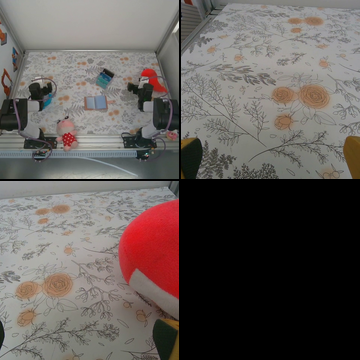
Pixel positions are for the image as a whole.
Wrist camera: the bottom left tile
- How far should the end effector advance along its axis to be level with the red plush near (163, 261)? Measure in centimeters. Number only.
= 3.8
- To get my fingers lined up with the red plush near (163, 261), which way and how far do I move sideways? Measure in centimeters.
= right 6.5
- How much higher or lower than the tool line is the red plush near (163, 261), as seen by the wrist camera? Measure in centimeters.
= up 2.9
